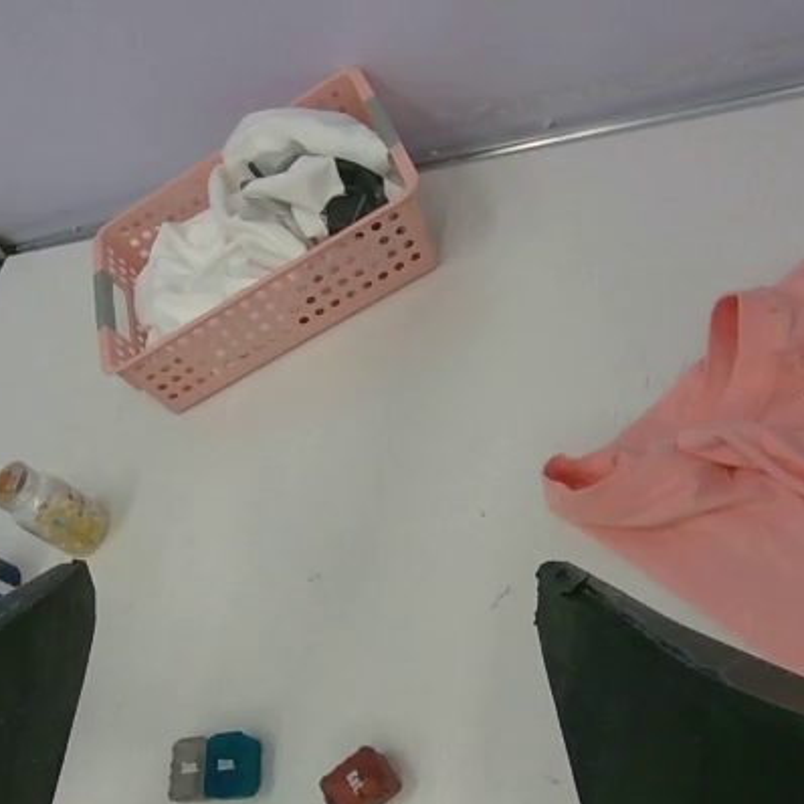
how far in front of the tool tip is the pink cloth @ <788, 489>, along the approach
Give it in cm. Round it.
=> 17 centimeters
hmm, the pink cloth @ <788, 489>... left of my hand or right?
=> right
